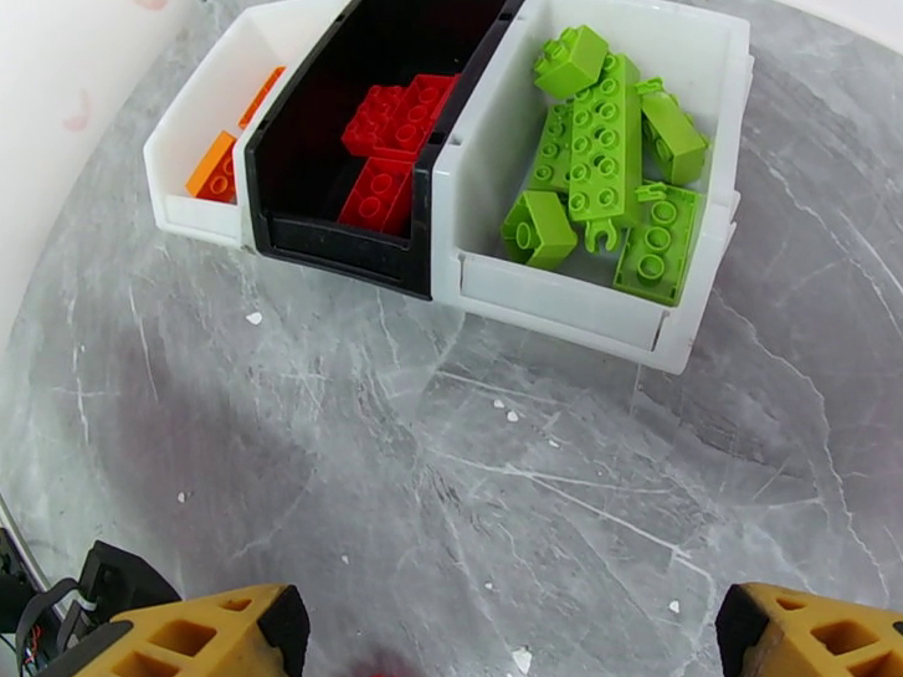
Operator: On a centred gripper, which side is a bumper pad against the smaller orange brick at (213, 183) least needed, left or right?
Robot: right
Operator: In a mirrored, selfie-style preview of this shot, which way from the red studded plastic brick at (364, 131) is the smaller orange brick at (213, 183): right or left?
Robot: right
